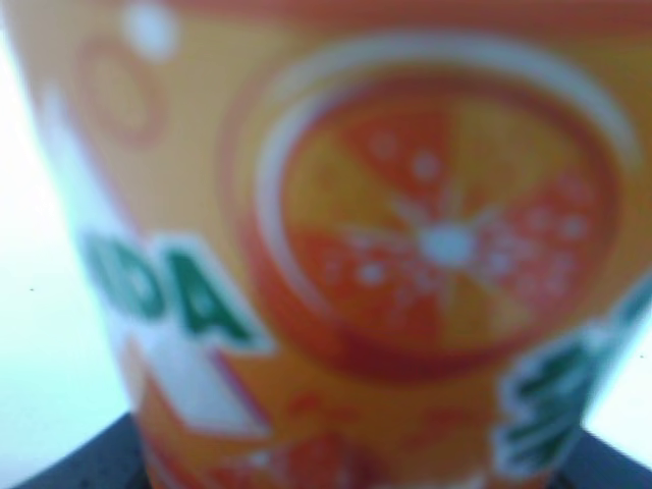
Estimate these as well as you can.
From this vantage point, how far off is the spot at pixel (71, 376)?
The depth is 19.1 cm.
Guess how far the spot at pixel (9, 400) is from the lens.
It's about 18.1 cm away.
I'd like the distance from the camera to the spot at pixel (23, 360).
The spot at pixel (23, 360) sits about 19.6 cm away.
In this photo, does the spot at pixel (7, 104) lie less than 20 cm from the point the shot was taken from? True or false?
false
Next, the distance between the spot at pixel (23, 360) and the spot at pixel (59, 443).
roughly 4.4 cm
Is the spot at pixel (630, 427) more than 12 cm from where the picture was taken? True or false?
true
